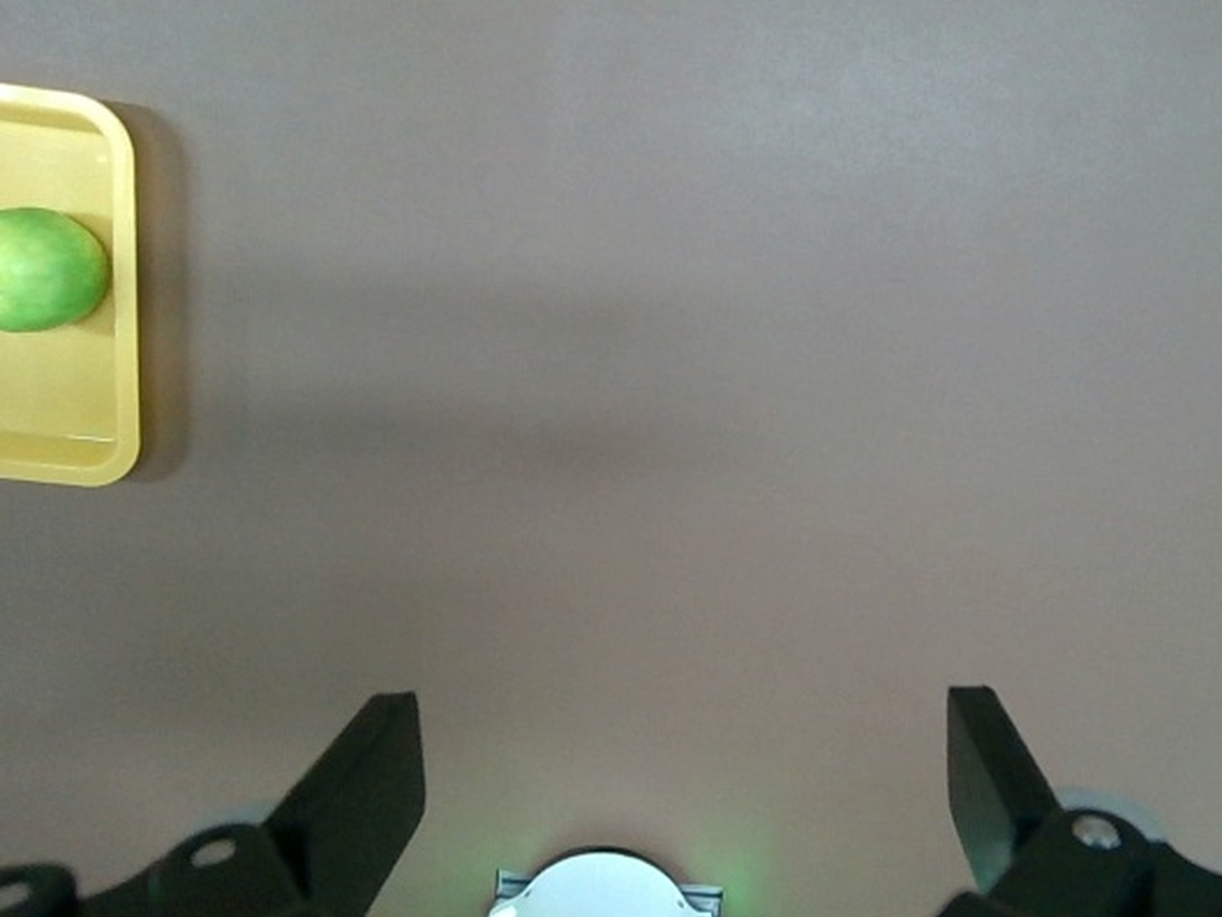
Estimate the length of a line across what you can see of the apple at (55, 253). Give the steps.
Physical size ≈ 7.4 cm
Edges: (55, 211), (55, 326)
Size in the image = 326 − 211 = 115 px
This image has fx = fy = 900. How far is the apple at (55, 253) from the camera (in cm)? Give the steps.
Depth = focal length × physical size / size in the image = 900 × 7.4 / 115 = 57.9 cm
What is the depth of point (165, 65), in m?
0.586
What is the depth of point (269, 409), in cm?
64.0
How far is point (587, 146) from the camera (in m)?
0.607
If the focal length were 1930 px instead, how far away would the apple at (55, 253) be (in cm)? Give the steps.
Depth = focal length × physical size / size in the image = 1930 × 7.4 / 115 = 124.2 cm
